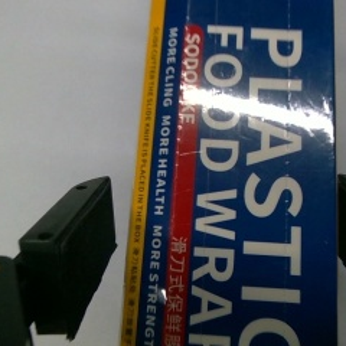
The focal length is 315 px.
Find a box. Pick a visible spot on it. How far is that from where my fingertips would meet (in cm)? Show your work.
Where the fingertips would meet: pixel (220, 191), depth ≈ 11.2 cm
Box: pixel (244, 179), depth ≈ 8.0 cm
Forward = object depth - fingertip depth = 8.0 - 11.2 = -3.2 cm
Right of the fingertips ≈ 0.4 cm
Down from the fingertips ≈ -0.5 cm
Distance = √(forward² + right² + down²) = √((-3.2)² + 0.4² + (-0.5)²) = 3.3 cm
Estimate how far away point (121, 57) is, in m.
0.16
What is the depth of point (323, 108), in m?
0.08
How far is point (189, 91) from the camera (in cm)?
8.6
